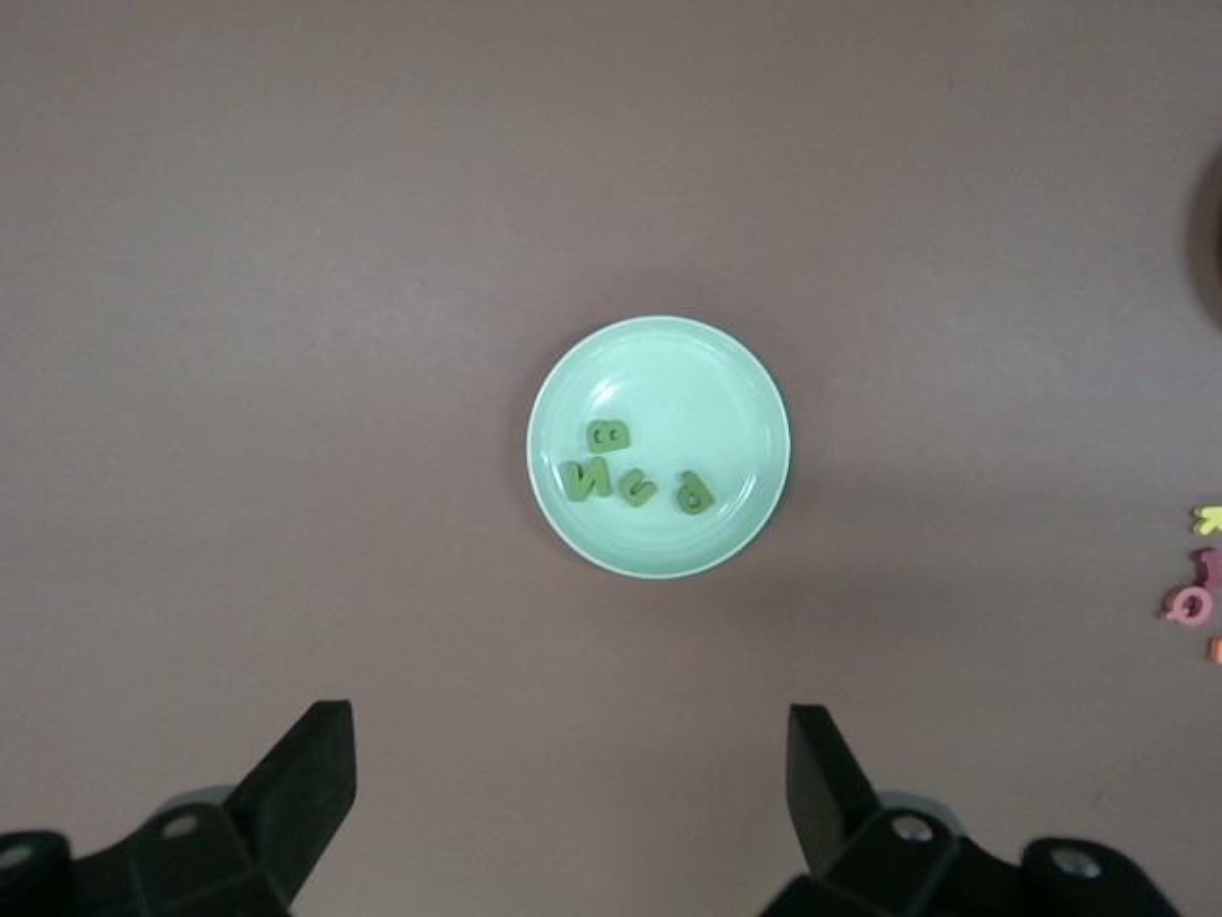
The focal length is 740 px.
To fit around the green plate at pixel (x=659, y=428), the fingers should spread 0.201 meters.
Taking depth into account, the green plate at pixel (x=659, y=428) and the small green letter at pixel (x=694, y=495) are 0.059 meters apart.
